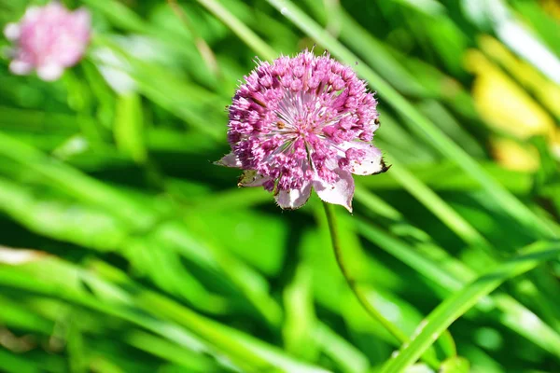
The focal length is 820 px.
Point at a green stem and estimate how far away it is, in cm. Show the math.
Position in the image: (355, 284)
Endpoints: (323, 202), (433, 366)
Size in pixels = sqrt((433 - 323)^2 + (366 - 202)^2) = 197 px
Real size: about 3.7 cm
Depth = focal length * real size / size in pixels = 820 * 3.7 / 197 = 15.4 cm
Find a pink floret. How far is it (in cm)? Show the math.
Position in the image: (304, 131)
Endpoints: (237, 91), (381, 172)
Size in pixels = sqrt((381 - 237)^2 + (172 - 91)^2) = 165 px
Real size: about 2.8 cm
Depth = focal length * real size / size in pixels = 820 * 2.8 / 165 = 13.9 cm
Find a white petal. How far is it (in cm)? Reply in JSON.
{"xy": [337, 189], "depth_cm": 14.1}
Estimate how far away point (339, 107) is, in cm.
14.2
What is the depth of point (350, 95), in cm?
14.2
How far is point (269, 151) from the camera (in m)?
0.140
